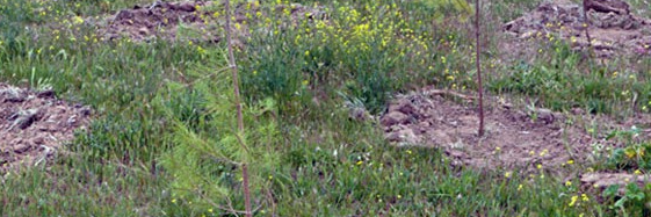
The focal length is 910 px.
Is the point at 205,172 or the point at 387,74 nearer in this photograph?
the point at 205,172

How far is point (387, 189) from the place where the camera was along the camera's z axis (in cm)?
503

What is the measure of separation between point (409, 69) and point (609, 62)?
166cm

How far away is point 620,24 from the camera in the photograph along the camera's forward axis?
833 centimetres

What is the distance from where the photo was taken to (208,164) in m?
4.96

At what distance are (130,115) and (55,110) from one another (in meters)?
0.50

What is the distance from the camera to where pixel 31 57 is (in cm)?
672

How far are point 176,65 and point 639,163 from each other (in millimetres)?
3312

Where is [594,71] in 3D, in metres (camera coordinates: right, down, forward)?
(2.00, -0.28, 6.98)

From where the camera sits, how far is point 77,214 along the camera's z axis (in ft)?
15.0

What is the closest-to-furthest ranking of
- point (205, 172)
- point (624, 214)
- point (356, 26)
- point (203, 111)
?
point (205, 172)
point (624, 214)
point (203, 111)
point (356, 26)

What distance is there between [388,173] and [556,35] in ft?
10.5

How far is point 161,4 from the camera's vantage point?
8073 mm

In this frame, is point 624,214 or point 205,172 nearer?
point 205,172

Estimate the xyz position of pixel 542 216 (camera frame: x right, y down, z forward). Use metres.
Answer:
(1.11, 0.55, 4.78)

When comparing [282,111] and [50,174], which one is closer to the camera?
[50,174]

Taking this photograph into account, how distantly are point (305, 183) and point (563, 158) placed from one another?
5.21ft

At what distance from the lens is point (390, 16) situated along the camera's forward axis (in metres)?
7.92

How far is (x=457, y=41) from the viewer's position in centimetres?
766

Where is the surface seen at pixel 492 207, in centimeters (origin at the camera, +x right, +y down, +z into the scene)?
(87, 52, 487)

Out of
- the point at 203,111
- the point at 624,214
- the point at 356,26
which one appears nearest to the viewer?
the point at 624,214

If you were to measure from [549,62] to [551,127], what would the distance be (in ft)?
4.42

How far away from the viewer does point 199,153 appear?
357cm
